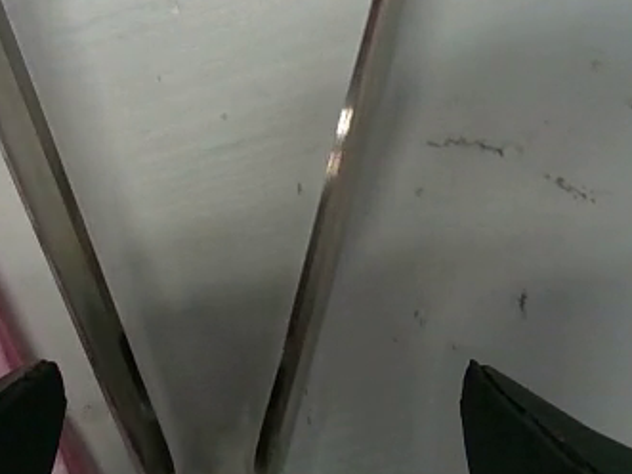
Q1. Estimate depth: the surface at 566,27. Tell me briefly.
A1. From where the picture was taken, the surface at 566,27 is about 14.5 cm away.

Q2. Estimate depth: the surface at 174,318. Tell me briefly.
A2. From where the picture was taken, the surface at 174,318 is about 16.2 cm away.

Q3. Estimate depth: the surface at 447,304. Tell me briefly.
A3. From where the picture was taken, the surface at 447,304 is about 16.2 cm away.

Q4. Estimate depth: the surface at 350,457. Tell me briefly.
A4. From where the picture was taken, the surface at 350,457 is about 17.3 cm away.

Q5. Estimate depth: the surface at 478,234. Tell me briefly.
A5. From where the picture was taken, the surface at 478,234 is about 15.7 cm away.

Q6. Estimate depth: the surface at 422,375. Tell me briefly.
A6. From where the picture was taken, the surface at 422,375 is about 16.7 cm away.

